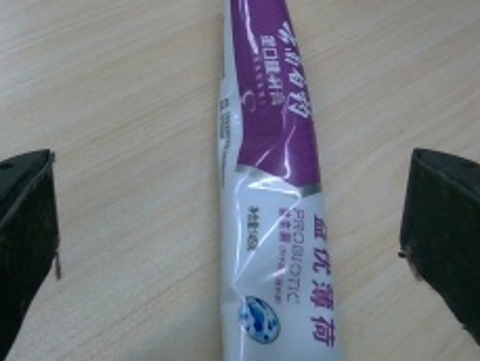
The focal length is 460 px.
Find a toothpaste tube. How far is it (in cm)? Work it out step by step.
Pixel: (271, 194)
Opposite edges: (218, 176), (319, 175)
Size in pixels = √((319 − 218)² + (176 − 175)²) = 101 px
Actual size ≈ 3.5 cm
Distance = focal length × actual size / size in pixels = 460 × 3.5 / 101 = 15.9 cm
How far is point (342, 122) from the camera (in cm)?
19.8
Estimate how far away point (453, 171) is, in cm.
8.4
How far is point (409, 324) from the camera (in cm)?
14.6
